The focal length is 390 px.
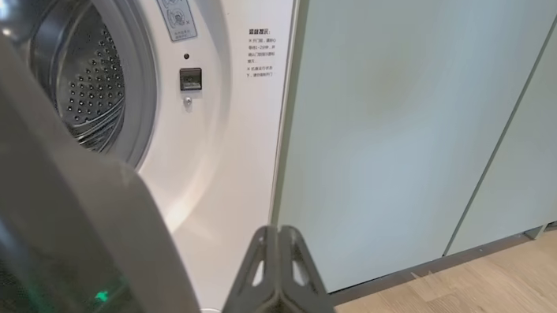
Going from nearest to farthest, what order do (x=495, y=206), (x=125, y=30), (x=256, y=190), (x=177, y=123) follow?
(x=125, y=30), (x=177, y=123), (x=256, y=190), (x=495, y=206)

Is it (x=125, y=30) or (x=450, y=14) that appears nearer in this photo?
(x=125, y=30)

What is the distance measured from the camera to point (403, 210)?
62.5 centimetres

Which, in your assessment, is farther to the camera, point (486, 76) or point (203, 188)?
point (486, 76)

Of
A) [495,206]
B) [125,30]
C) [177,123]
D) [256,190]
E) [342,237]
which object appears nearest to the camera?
[125,30]

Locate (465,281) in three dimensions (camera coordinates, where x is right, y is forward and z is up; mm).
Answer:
(422, 847, -283)

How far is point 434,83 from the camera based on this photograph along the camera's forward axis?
0.493m

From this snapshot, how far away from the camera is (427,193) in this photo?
629 mm

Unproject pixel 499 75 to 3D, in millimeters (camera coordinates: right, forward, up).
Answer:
(313, 548, 114)

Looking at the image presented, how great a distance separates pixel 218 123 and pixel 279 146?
0.077m

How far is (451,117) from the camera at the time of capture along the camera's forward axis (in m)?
0.547

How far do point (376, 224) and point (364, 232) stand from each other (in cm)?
2.3

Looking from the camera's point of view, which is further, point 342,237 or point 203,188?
point 342,237

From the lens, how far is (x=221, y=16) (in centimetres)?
33.7

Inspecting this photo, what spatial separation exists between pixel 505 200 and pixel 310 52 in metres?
0.606

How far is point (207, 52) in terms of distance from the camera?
36.4cm

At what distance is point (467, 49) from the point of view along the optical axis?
489mm

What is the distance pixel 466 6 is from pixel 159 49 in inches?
13.60

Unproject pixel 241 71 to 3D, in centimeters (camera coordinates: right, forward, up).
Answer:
(-3.4, 36.8, 7.9)

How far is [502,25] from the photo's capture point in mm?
494

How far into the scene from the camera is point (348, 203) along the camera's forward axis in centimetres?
55.0

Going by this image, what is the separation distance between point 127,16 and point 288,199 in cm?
27.7

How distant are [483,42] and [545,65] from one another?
173 millimetres
